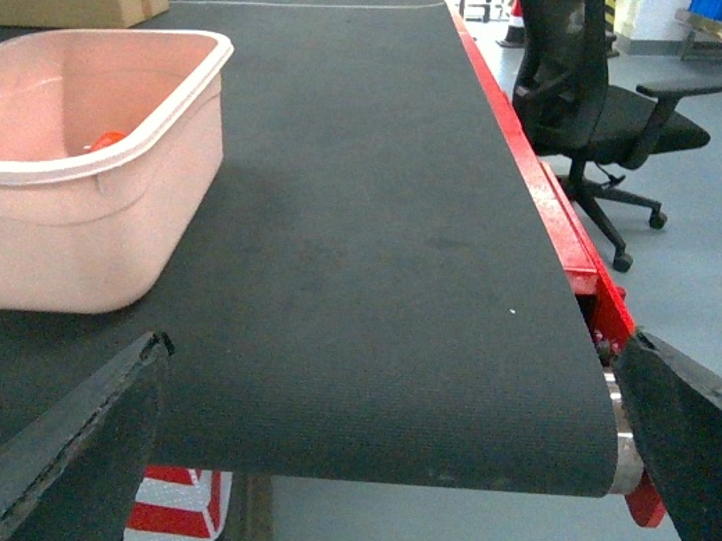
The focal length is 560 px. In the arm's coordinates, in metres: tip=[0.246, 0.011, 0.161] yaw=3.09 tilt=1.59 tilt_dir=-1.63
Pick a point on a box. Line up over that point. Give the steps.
Box: at (7, 217)
Going straight down, the gripper lands: below the picture
Offset right in the picture ≈ -0.226 m
Offset up in the picture ≈ 0.235 m
Picture right, in the arm's axes = (cos(yaw), sin(yaw)) = (cos(3.09), sin(3.09)) = (-0.999, 0.052)
Picture up, in the arm's axes = (-sin(yaw), cos(yaw)) = (-0.052, -0.999)
Move = offset right * picture right + offset up * picture up = -0.226 * (-0.999, 0.052) + 0.235 * (-0.052, -0.999) = (0.214, -0.247) m
Goal = tip + move = (0.246, 0.011) + (0.214, -0.247) = (0.460, -0.236) m
Length of the move = sqrt(0.214^2 + (-0.247)^2) = 0.327 m
Lined up to begin with (within 0.02 m)? 0.327 >= 0.02, so no
